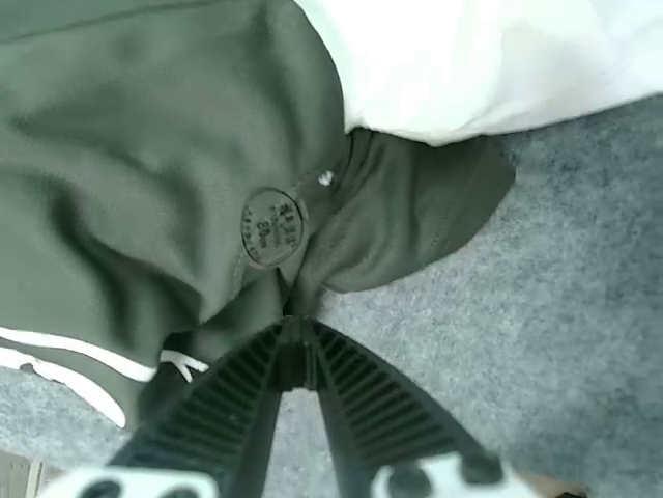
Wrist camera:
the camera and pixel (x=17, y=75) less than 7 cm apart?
No.
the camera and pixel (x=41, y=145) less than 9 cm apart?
No.
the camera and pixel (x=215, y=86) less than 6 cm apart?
No.
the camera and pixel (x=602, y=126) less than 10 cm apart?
No.
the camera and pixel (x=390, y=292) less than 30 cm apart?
Yes.
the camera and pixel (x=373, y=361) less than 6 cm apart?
No.
